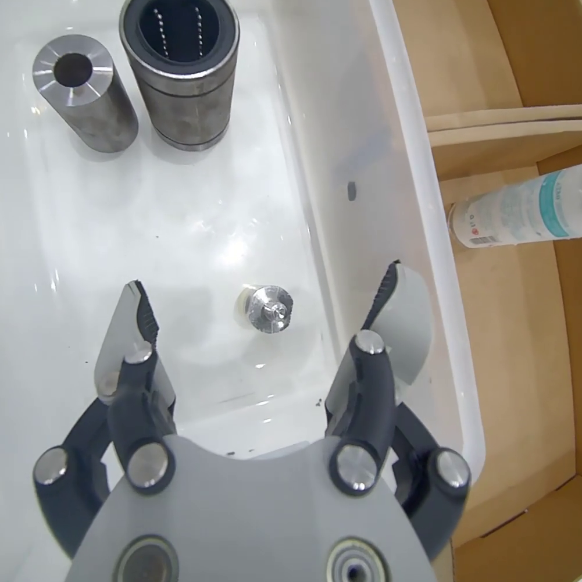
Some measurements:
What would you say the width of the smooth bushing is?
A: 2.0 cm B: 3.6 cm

B

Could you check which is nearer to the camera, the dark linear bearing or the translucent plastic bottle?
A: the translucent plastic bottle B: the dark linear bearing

B

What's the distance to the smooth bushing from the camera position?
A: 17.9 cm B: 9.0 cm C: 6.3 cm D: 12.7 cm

D

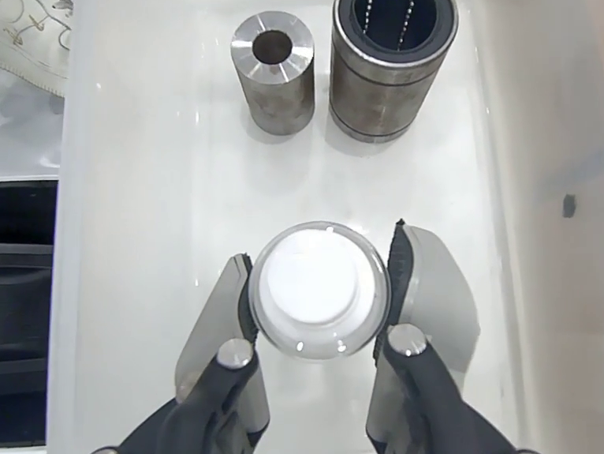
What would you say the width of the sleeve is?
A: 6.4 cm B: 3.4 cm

B

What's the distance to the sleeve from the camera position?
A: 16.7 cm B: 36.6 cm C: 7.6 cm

A

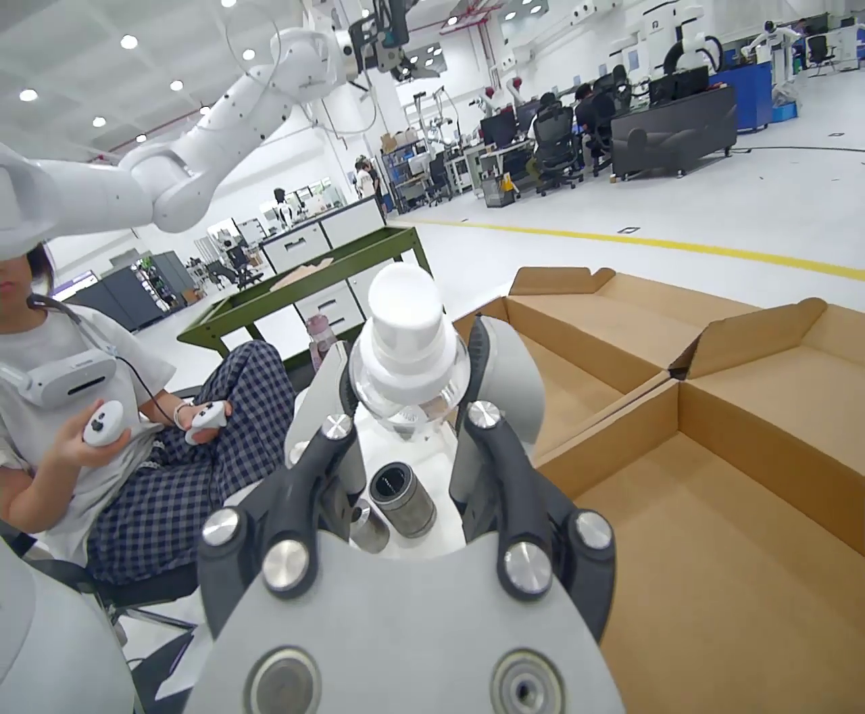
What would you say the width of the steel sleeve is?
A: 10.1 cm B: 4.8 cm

B

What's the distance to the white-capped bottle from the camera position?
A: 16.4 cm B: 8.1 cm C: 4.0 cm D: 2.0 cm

B

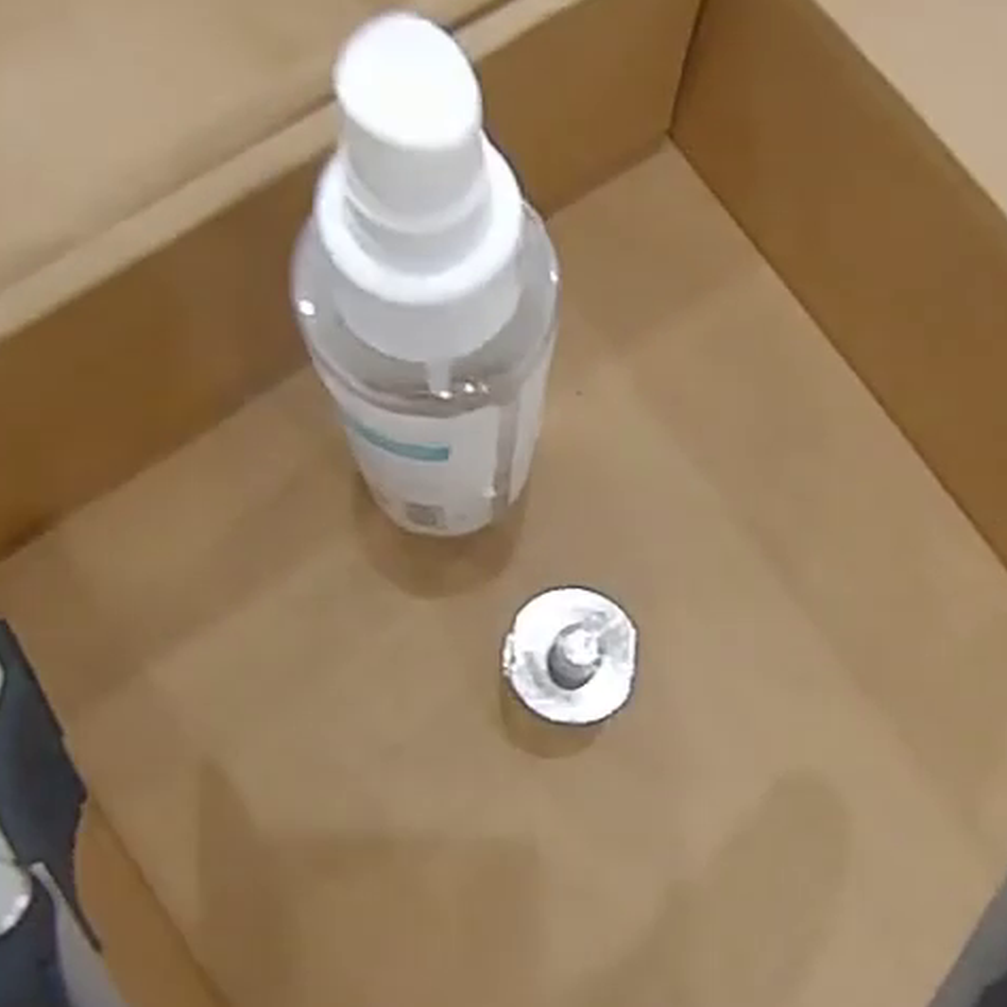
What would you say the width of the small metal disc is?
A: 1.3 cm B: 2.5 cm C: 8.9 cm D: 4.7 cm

B

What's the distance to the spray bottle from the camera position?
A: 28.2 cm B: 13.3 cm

B

